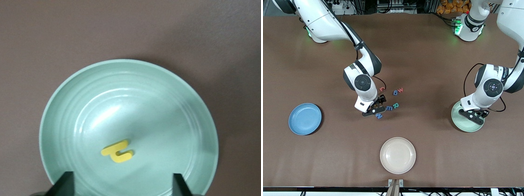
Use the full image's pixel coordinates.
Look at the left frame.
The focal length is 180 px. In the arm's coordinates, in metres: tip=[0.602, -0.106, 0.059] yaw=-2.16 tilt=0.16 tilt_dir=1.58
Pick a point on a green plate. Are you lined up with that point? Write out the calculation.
Green plate: at (190, 103)
Spot straight below the gripper: (133, 156)
Error right in the image ≈ 0.064 m
Error up in the image ≈ 0.067 m
Image right, in the arm's axes = (cos(yaw), sin(yaw)) = (cos(-2.16), sin(-2.16)) = (-0.556, -0.831)
Image up, in the arm's axes = (-sin(yaw), cos(yaw)) = (0.831, -0.556)
Move = error right * image right + error up * image up = 0.064 * (-0.556, -0.831) + 0.067 * (0.831, -0.556) = (0.020, -0.090) m
Goal = tip + move = (0.602, -0.106) + (0.020, -0.090) = (0.622, -0.196) m
Distance to move = sqrt(0.020^2 + (-0.090)^2) = 0.092 m
Lined up (within 0.02 m)? 0.092 >= 0.02, so no
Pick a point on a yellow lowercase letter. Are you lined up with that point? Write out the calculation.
Yellow lowercase letter: at (118, 151)
Spot straight below the gripper: (133, 156)
Error right in the image ≈ -0.018 m
Error up in the image ≈ 0.009 m
Image right, in the arm's axes = (cos(yaw), sin(yaw)) = (cos(-2.16), sin(-2.16)) = (-0.556, -0.831)
Image up, in the arm's axes = (-sin(yaw), cos(yaw)) = (0.831, -0.556)
Move = error right * image right + error up * image up = -0.018 * (-0.556, -0.831) + 0.009 * (0.831, -0.556) = (0.017, 0.010) m
Goal = tip + move = (0.602, -0.106) + (0.017, 0.010) = (0.619, -0.096) m
Distance to move = sqrt(0.017^2 + 0.010^2) = 0.01972 m
Lined up (within 0.02 m)? 0.01972 < 0.02, so yes
